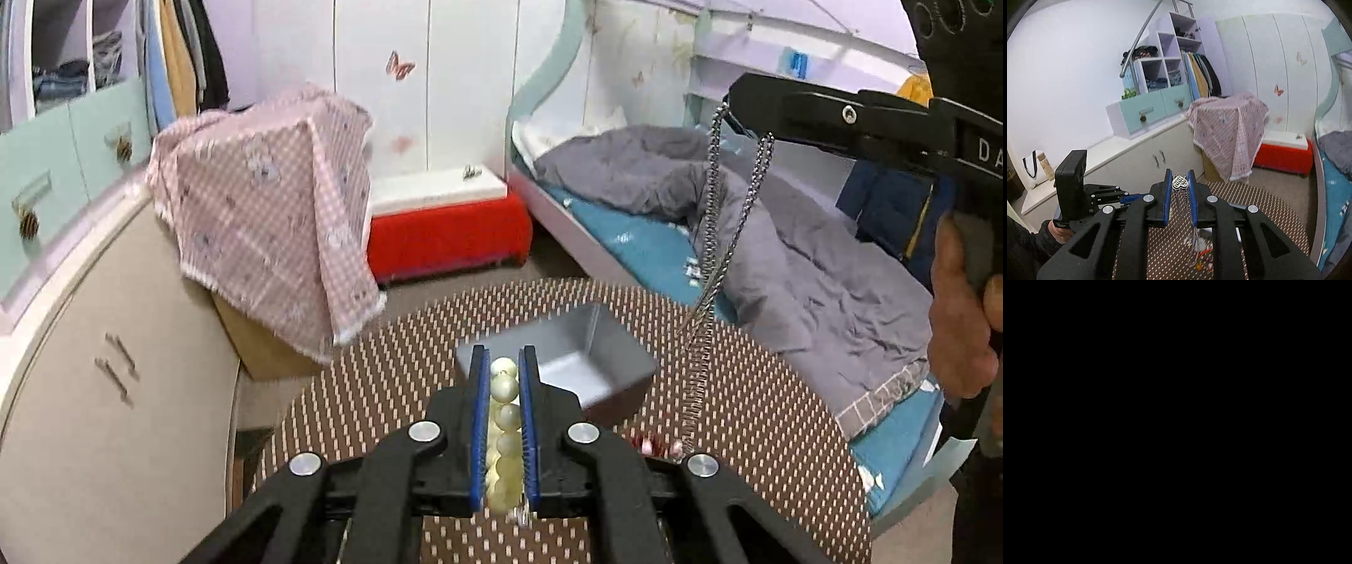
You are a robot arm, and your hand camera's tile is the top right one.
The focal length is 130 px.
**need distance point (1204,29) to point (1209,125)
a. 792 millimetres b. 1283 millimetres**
b. 1283 millimetres

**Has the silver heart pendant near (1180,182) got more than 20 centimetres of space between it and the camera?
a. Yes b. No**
b. No

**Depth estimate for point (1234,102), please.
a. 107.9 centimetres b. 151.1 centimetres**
a. 107.9 centimetres

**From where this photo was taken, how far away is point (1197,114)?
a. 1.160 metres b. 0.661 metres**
a. 1.160 metres

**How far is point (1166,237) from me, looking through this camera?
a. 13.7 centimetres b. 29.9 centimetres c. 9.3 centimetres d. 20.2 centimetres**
b. 29.9 centimetres

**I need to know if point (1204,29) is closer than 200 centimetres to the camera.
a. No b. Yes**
b. Yes

